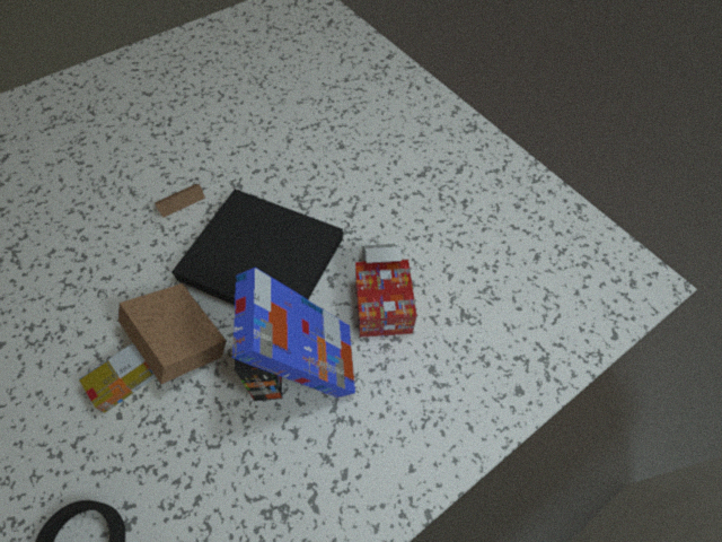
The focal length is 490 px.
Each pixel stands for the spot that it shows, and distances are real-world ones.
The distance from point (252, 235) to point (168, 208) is 164 mm.
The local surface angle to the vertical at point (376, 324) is 1 degree.
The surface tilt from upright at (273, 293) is 31 degrees.
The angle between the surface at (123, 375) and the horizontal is 0 degrees.
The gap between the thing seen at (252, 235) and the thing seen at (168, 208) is 52 mm.
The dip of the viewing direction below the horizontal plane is 59 degrees.
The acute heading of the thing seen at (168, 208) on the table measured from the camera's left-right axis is 34 degrees.
